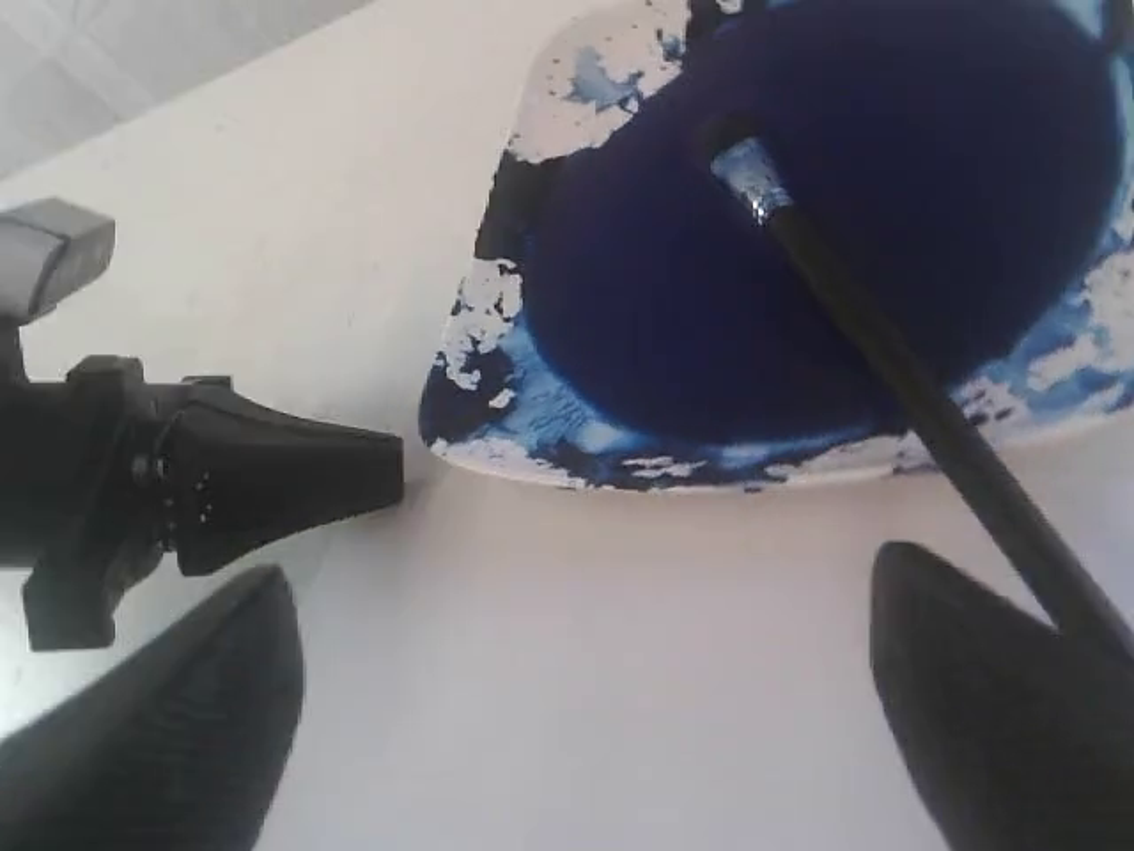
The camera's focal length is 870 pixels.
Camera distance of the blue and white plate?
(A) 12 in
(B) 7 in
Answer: A
